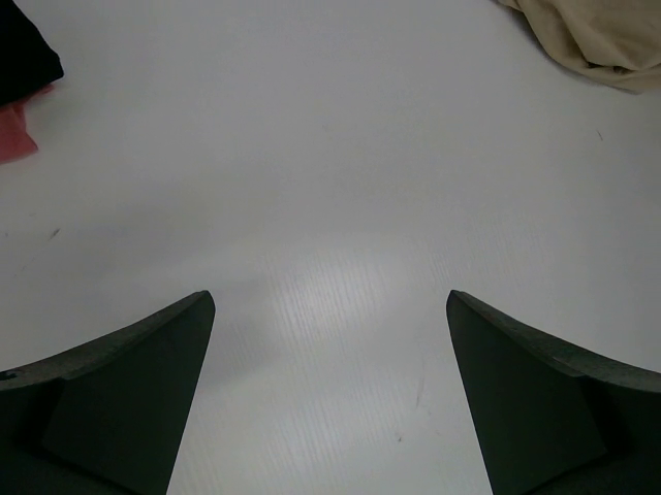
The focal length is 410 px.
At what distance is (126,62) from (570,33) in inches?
17.13

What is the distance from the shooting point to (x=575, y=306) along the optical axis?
42.3 cm

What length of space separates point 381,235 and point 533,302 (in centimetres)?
17.7

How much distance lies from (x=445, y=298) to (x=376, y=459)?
0.153m

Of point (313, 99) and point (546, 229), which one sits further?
point (546, 229)

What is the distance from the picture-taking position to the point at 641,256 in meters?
0.460

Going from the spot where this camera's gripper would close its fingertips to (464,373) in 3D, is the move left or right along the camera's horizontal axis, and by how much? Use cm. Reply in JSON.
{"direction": "right", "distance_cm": 4.6}

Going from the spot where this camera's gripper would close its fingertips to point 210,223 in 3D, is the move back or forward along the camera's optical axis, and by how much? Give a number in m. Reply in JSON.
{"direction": "forward", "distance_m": 0.168}

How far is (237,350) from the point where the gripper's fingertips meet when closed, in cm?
19.1

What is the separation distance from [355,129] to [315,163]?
51 millimetres

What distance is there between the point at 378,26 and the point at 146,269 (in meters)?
0.303

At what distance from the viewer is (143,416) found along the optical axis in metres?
0.098

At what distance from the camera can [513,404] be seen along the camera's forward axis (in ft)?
0.320

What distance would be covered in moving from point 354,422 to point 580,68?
443 mm

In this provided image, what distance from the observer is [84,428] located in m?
0.075

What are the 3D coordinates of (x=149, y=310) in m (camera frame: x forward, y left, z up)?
(0.299, 0.136, -0.042)

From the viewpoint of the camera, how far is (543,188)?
0.424m

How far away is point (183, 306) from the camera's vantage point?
4.94 inches

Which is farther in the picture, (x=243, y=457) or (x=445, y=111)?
(x=445, y=111)

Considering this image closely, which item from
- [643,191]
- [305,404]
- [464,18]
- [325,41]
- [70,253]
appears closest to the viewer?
[70,253]

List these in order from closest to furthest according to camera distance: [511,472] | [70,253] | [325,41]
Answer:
[511,472] < [70,253] < [325,41]

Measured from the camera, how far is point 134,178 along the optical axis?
11.96 inches

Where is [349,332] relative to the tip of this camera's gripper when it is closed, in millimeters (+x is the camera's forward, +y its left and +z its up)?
(195, -16, -50)

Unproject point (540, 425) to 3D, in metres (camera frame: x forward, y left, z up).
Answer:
(0.085, -0.044, -0.036)

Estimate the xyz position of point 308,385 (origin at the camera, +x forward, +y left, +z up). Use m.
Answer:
(0.330, 0.020, -0.107)

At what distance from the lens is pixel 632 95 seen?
0.478 metres

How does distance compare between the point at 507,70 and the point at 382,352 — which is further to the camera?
the point at 507,70
